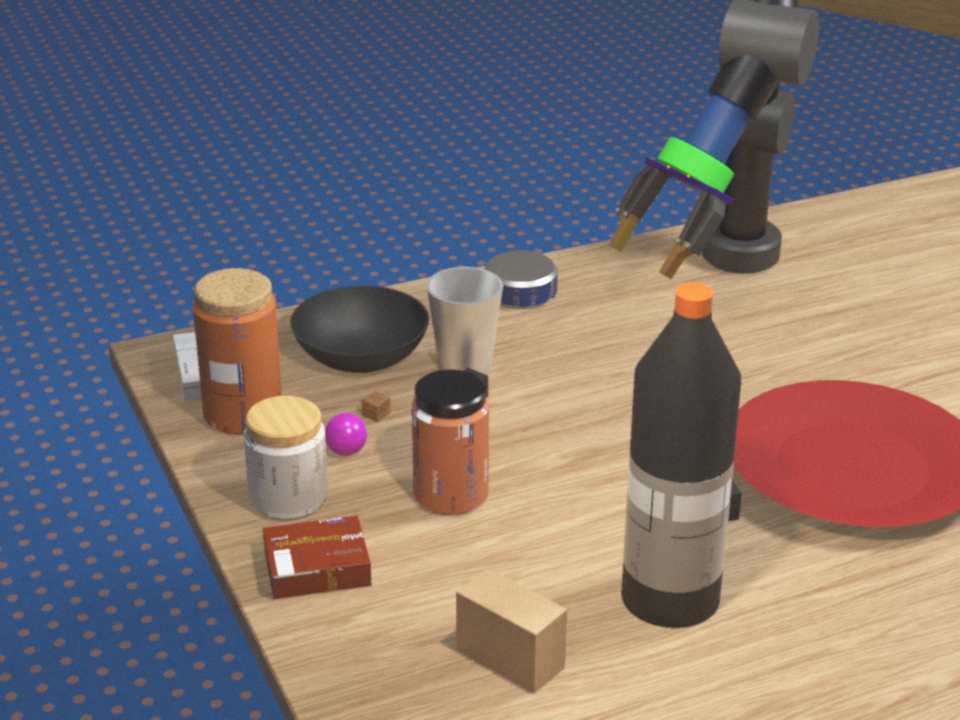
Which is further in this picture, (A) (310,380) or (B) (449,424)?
(A) (310,380)

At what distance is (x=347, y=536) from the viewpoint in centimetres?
156.0

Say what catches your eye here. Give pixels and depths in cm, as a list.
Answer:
- jar [450,441]: 158.3 cm
- plate [851,452]: 171.9 cm

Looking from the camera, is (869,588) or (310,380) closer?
(869,588)

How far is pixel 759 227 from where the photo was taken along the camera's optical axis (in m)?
2.036

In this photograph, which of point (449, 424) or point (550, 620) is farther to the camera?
point (449, 424)

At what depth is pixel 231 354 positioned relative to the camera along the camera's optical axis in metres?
1.692

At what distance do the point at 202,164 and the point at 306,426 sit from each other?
7.937 feet

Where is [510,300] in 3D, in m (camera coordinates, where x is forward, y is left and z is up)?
(1.962, -0.035, 0.068)

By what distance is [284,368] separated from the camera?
1.858 m

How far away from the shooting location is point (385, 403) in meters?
1.768

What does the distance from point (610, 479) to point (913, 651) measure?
0.350 meters

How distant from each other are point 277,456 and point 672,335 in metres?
0.412

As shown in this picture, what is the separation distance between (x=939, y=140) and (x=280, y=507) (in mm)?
2808

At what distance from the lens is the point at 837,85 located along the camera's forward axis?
14.156 ft

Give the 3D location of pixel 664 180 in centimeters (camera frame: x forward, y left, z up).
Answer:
(170.6, -18.3, 17.8)

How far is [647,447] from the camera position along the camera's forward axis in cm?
141.4

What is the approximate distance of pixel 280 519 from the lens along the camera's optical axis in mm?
1627
